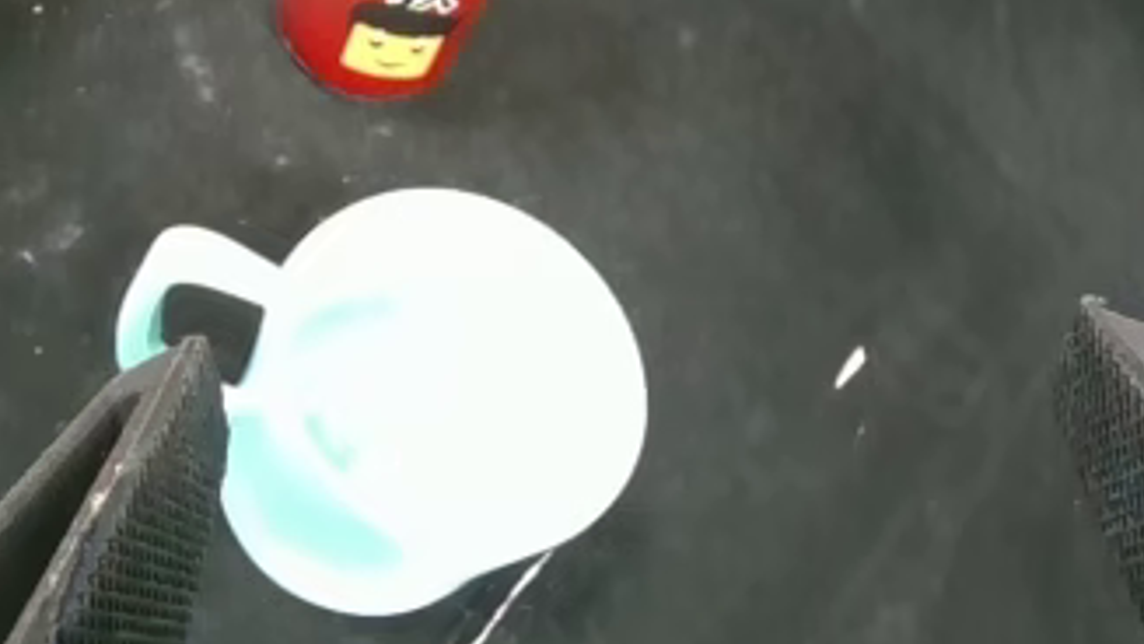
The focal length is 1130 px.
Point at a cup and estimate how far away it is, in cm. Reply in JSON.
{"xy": [442, 397], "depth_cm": 22.1}
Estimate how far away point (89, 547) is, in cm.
8.9
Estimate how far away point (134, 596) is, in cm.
9.5
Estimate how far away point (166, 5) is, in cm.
33.3
